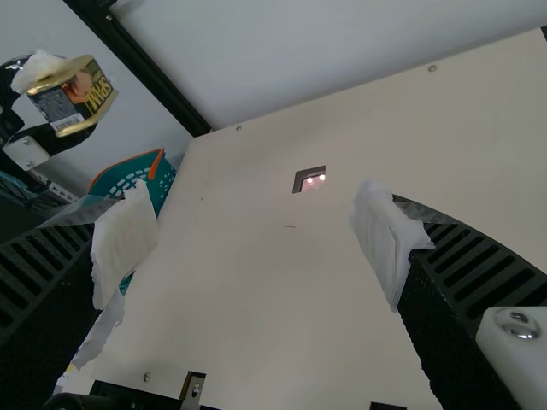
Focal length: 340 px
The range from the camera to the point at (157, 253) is 71.8 cm.
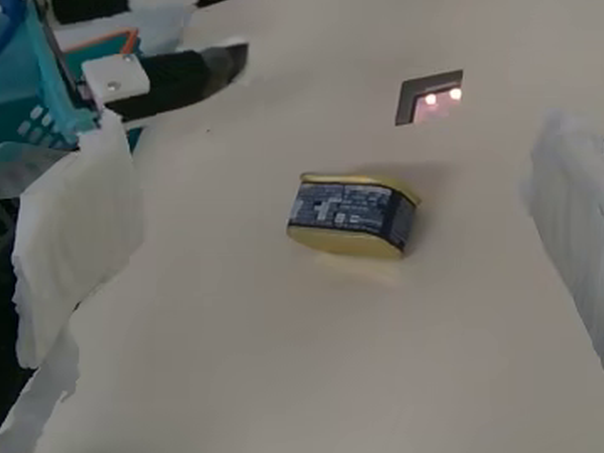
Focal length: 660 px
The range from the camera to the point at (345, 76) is 65.1 cm.
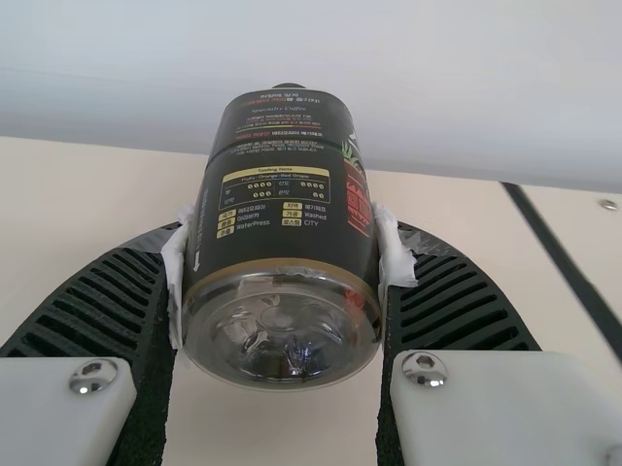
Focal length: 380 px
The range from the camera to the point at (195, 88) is 31.4 cm.
